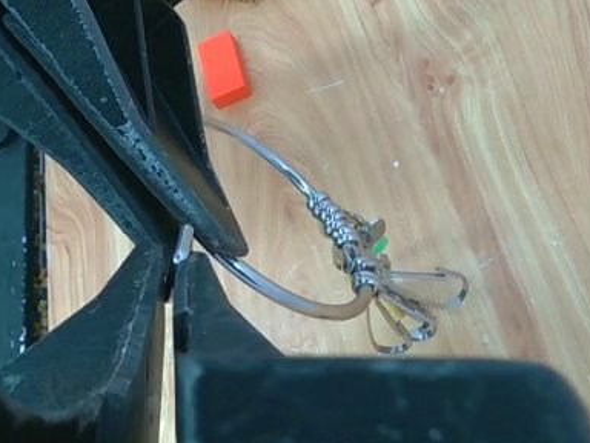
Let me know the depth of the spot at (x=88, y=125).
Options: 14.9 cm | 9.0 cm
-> 14.9 cm
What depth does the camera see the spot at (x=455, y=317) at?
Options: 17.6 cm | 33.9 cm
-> 33.9 cm
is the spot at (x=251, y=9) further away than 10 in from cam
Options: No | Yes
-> Yes
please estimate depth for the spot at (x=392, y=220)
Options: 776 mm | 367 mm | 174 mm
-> 367 mm
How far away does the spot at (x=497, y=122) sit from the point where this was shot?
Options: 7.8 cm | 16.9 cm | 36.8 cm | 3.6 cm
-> 36.8 cm
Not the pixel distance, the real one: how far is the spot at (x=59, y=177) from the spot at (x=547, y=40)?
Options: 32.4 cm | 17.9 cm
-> 32.4 cm
